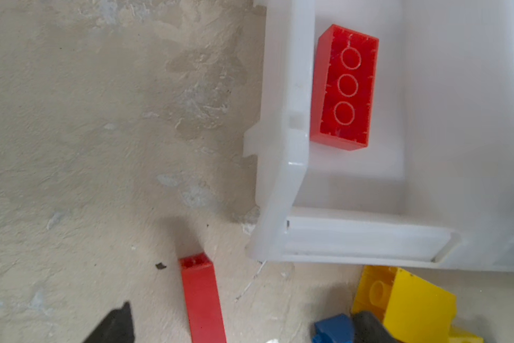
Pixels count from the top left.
[request] A card covers exactly one half of the image, left or right. Which half must it be if the slim red lego located at (347, 50) is showing?
[reply] Left.
[request] Is the slim red lego located at (347, 50) lost if only the right half of the frame is kept?
[reply] No.
[request] Which gripper side, right or left, should face away from the blue lego located at (333, 340) for a sideways push, as the camera sees it?
[reply] Left.
